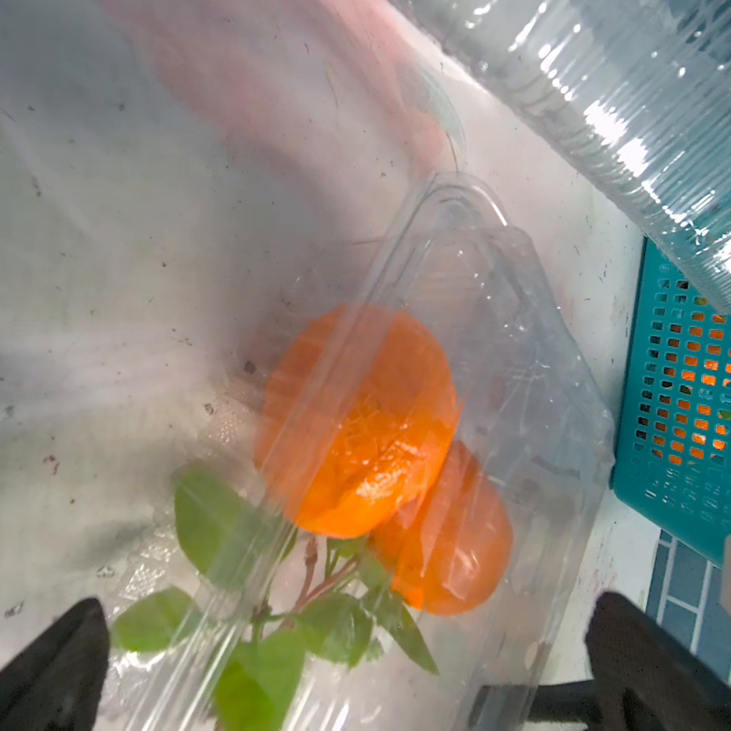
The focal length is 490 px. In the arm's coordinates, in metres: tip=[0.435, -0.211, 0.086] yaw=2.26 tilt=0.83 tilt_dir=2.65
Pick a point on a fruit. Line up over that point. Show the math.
Fruit: pixel (381, 445)
Spot straight below the gripper: (181, 473)
Error right in the picture: about 0.035 m
Error up in the picture: about 0.011 m
Picture right, in the arm's axes = (cos(yaw), sin(yaw)) = (cos(2.26), sin(2.26)) = (-0.636, 0.772)
Picture up, in the arm's axes = (-sin(yaw), cos(yaw)) = (-0.772, -0.636)
Move = error right * picture right + error up * picture up = 0.035 * (-0.636, 0.772) + 0.011 * (-0.772, -0.636) = (-0.031, 0.020) m
Target = tip + move = (0.435, -0.211) + (-0.031, 0.020) = (0.404, -0.191) m
Length of the move = sqrt((-0.031)^2 + 0.020^2) = 0.037 m
Already lined up (within 0.02 m)? 0.037 >= 0.02, so no
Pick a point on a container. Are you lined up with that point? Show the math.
Container: pixel (718, 372)
Spot straight below the gripper: (181, 473)
Error right in the picture: about 0.379 m
Error up in the picture: about -0.036 m (as if seen from straight overhead; perspective puts the point's pixel above the landing spot)
Picture right, in the arm's axes = (cos(yaw), sin(yaw)) = (cos(2.26), sin(2.26)) = (-0.636, 0.772)
Picture up, in the arm's axes = (-sin(yaw), cos(yaw)) = (-0.772, -0.636)
Move = error right * picture right + error up * picture up = 0.379 * (-0.636, 0.772) + (-0.036) * (-0.772, -0.636) = (-0.213, 0.315) m
Target = tip + move = (0.435, -0.211) + (-0.213, 0.315) = (0.222, 0.104) m
Length of the move = sqrt((-0.213)^2 + 0.315^2) = 0.380 m
Lined up (within 0.02 m)? 0.380 >= 0.02, so no
